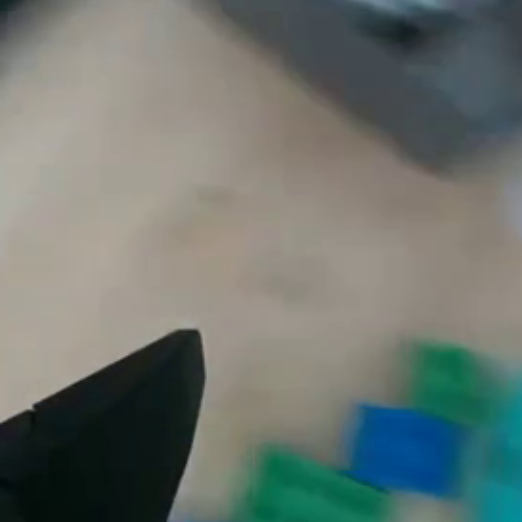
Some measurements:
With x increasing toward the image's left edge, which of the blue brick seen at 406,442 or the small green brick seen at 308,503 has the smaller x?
the blue brick
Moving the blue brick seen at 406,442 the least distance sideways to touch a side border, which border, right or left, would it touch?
right
